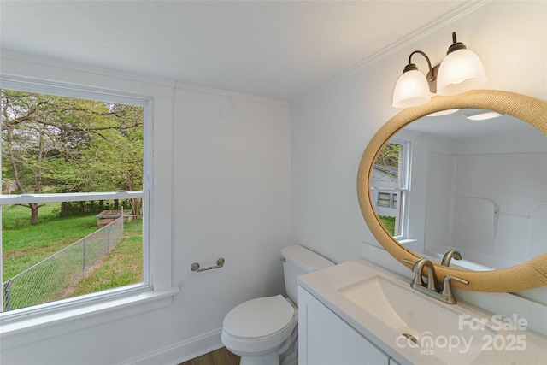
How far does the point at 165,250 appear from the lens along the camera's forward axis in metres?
1.57

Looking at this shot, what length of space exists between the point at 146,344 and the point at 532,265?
2.16 meters

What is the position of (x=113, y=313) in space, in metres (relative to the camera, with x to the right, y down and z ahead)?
(-1.06, 0.87, 1.41)

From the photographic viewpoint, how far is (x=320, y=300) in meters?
0.98

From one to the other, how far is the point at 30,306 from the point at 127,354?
0.67 meters

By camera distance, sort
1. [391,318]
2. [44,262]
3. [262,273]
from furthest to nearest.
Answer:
[262,273]
[44,262]
[391,318]

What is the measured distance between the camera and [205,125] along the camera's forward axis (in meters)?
1.71

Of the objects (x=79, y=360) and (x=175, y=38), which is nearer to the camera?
(x=175, y=38)

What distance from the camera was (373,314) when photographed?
1.03 m

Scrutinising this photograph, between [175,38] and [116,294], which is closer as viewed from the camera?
[175,38]

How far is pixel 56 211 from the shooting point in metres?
1.35

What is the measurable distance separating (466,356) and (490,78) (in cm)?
105

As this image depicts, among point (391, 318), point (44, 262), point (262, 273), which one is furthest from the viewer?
point (262, 273)

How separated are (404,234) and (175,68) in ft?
5.61

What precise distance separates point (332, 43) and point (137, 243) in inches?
72.3

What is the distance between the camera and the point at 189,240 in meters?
1.66

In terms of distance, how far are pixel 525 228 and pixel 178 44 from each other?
5.66 ft

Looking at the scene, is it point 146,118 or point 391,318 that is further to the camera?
point 146,118

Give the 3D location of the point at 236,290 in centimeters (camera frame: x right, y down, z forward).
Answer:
(-32, 93, 185)

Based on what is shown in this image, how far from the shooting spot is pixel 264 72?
1438 millimetres

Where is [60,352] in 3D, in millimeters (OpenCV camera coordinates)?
(-1302, 1039, 1302)

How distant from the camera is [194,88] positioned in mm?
1648

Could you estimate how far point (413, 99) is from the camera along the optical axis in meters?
0.99
